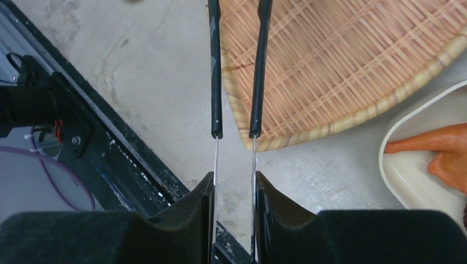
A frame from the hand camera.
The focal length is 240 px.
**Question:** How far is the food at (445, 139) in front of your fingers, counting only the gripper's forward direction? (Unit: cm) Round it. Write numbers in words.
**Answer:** three centimetres

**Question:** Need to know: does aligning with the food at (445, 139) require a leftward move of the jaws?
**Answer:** no

